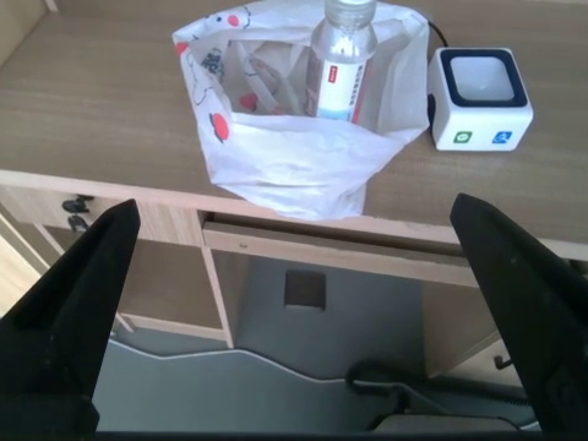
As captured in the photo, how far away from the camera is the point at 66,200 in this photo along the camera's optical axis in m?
0.487

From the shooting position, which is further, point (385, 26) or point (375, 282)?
point (375, 282)

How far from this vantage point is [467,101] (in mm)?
472

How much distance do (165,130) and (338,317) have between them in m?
0.811

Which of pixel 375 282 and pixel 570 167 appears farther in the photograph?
pixel 375 282

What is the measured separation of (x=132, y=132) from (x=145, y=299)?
61.4 cm

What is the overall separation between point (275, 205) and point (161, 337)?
833 mm

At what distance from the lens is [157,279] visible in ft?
3.316

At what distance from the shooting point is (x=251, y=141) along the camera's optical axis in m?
0.368

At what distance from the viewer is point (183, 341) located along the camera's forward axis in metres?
1.080

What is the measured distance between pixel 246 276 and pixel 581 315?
1072 mm

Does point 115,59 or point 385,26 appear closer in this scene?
point 385,26

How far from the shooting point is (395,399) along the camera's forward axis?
103.7 centimetres

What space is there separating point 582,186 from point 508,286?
1.576 feet

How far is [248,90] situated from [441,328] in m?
0.776

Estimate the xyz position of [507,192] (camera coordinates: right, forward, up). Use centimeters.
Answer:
(24.3, 47.9, 3.1)

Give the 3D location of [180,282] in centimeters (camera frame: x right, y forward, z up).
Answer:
(-29.6, 101.6, -16.3)

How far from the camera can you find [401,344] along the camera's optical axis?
1114 mm

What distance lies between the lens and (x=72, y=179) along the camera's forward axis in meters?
0.437

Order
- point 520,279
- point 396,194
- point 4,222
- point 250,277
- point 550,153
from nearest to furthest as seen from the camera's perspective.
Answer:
1. point 520,279
2. point 396,194
3. point 550,153
4. point 4,222
5. point 250,277

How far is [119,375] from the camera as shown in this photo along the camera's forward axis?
1019 millimetres

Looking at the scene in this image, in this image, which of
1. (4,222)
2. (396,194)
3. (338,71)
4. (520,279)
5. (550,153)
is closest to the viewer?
(520,279)

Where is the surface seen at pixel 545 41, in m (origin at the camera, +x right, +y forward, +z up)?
(0.387, 0.657, 0.278)
